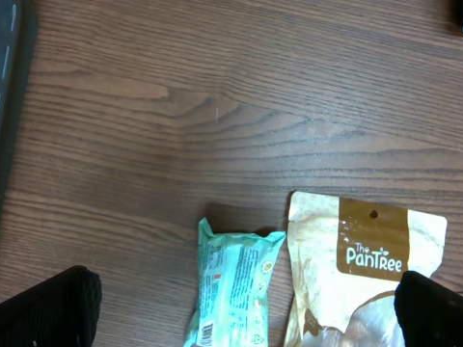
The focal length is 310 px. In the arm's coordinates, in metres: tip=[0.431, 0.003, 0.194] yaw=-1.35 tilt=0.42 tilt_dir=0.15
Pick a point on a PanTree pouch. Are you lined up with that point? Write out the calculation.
PanTree pouch: at (358, 241)
Where the gripper would land: (236, 202)
Gap right in the picture ~ 0.107 m
Gap up in the picture ~ -0.031 m
Picture right, in the arm's axes = (cos(yaw), sin(yaw)) = (cos(-1.35), sin(-1.35)) = (0.219, -0.976)
Picture up, in the arm's axes = (-sin(yaw), cos(yaw)) = (0.976, 0.219)
Move = gap right * picture right + gap up * picture up = 0.107 * (0.219, -0.976) + (-0.031) * (0.976, 0.219) = (-0.007, -0.111) m
Target = tip + move = (0.431, 0.003) + (-0.007, -0.111) = (0.424, -0.108) m
Distance to move = sqrt((-0.007)**2 + (-0.111)**2) = 0.111 m
Lined up (within 0.02 m)? 0.111 >= 0.02, so no
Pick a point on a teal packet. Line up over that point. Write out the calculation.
Teal packet: at (236, 255)
Where the gripper would land: (236, 202)
Gap right in the picture ~ 0.000 m
Gap up in the picture ~ -0.042 m
Picture right, in the arm's axes = (cos(yaw), sin(yaw)) = (cos(-1.35), sin(-1.35)) = (0.219, -0.976)
Picture up, in the arm's axes = (-sin(yaw), cos(yaw)) = (0.976, 0.219)
Move = gap right * picture right + gap up * picture up = 0.000 * (0.219, -0.976) + (-0.042) * (0.976, 0.219) = (-0.041, -0.009) m
Target = tip + move = (0.431, 0.003) + (-0.041, -0.009) = (0.390, -0.006) m
Distance to move = sqrt((-0.041)**2 + (-0.009)**2) = 0.042 m
Lined up before moving (within 0.02 m)? 0.042 >= 0.02, so no
